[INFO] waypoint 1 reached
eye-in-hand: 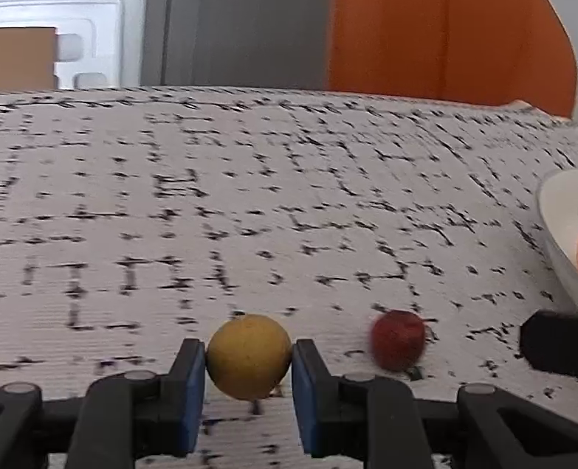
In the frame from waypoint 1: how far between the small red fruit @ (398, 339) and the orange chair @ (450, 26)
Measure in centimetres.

70.1

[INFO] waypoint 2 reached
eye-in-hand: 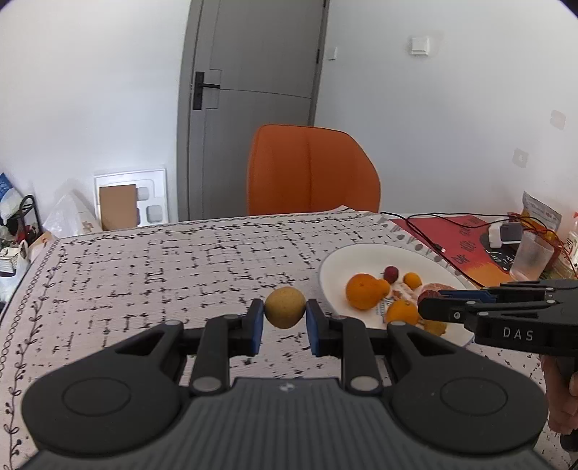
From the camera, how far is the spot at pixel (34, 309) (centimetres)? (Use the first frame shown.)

21.1

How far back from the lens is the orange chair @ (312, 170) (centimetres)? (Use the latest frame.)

83.4

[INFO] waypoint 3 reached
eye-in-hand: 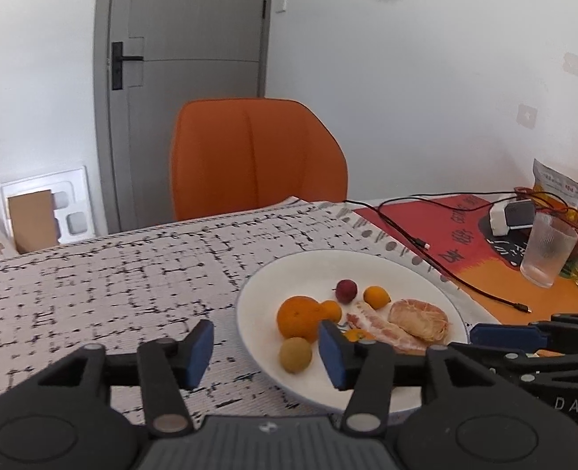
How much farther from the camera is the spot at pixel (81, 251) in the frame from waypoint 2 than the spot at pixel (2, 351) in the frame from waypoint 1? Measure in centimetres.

14.1

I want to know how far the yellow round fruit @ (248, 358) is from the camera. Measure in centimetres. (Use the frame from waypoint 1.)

14.5

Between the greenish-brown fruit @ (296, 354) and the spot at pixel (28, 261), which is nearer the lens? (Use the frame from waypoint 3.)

greenish-brown fruit @ (296, 354)

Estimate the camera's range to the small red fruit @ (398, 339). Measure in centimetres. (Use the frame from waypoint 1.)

21.8

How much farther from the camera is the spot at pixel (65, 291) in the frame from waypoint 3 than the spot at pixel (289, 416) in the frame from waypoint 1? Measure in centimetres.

10.3

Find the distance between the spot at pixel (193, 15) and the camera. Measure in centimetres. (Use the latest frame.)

129.7

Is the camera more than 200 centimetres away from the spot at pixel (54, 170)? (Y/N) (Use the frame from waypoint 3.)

N

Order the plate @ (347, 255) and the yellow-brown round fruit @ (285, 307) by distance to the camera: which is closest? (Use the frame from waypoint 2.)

yellow-brown round fruit

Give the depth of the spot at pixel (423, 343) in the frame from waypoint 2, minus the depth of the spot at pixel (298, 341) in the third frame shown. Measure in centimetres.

-17.0

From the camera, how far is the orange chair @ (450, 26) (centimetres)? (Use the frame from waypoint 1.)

78.1

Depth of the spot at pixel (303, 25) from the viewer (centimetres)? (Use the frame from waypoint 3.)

129.1

